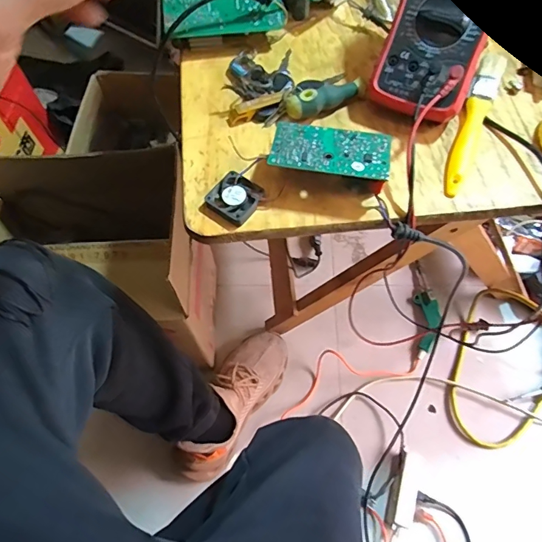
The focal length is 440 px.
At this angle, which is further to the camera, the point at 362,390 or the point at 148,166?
the point at 362,390

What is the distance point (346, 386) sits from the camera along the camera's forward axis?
2.778ft

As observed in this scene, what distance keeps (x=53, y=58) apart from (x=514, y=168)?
1348 millimetres

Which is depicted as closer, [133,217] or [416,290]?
[133,217]

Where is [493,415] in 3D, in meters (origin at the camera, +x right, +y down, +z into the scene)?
(0.409, 0.266, 0.813)

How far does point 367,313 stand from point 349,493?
1.388ft

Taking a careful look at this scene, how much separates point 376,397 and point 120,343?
1.646 ft

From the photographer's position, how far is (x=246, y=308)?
3.085ft

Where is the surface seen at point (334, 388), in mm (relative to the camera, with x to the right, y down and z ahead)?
(122, 225, 845)

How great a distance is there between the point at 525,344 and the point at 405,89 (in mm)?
680

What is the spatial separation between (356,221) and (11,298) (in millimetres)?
326

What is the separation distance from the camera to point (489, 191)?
0.390 metres

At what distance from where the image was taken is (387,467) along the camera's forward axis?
77.1 cm

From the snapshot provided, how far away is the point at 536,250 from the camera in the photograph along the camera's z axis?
91.5 centimetres

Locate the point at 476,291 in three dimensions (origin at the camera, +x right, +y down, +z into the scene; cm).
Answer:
(42.2, 4.3, 90.4)

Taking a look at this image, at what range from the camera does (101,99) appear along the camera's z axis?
100.4cm

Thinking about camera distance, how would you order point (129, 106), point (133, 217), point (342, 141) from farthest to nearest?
1. point (129, 106)
2. point (133, 217)
3. point (342, 141)

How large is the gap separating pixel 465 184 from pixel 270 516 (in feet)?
1.200

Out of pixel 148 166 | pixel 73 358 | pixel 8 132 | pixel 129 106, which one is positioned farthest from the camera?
pixel 129 106

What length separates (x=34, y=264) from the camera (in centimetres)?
43.4

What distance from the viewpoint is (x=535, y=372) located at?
0.835 metres

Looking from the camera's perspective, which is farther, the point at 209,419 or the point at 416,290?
the point at 416,290

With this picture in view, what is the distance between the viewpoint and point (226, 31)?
1.505 feet
